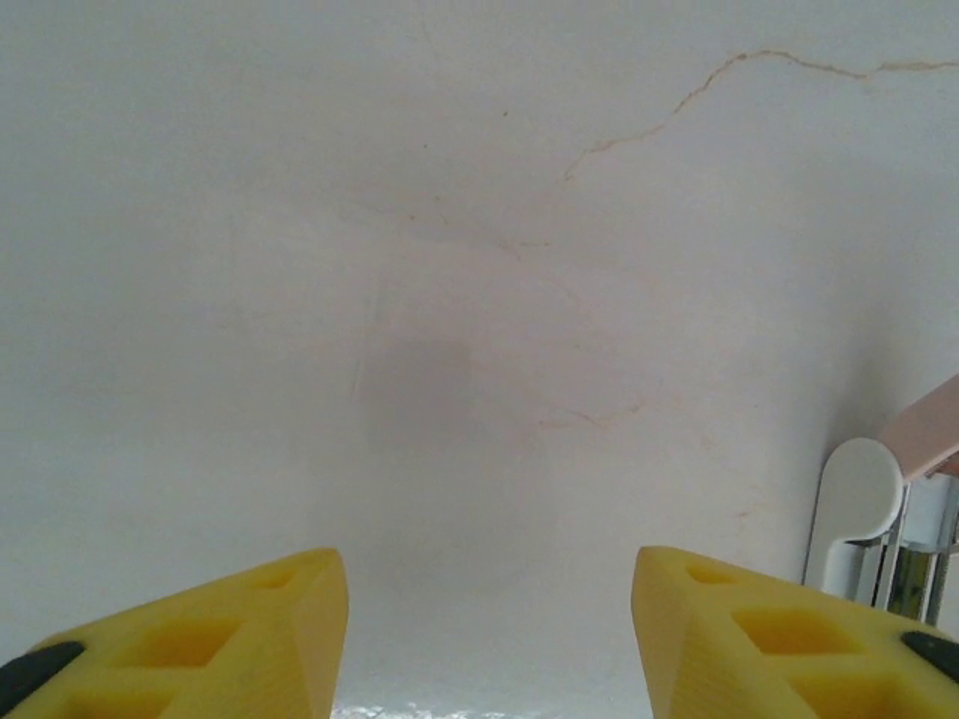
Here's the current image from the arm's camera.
> Is the stapler at [887, 502] within a radius of 51 mm around the gripper fingertips?
no
